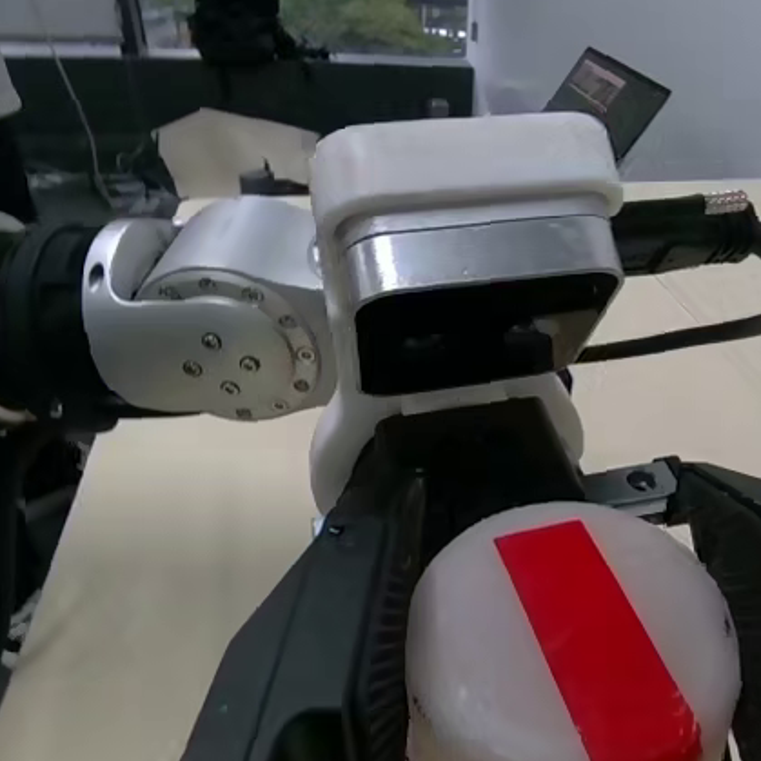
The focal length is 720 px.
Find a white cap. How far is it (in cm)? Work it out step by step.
Location: (573, 669)
Edge pixels: (407, 679), (738, 679)
Apparent size = 738 − 407 = 331 px
Actual size ≈ 3.5 cm
Depth = focal length × actual size / apparent size = 720 × 3.5 / 331 = 7.6 cm
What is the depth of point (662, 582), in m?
0.081
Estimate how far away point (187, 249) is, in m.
0.189
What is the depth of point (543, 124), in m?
0.099
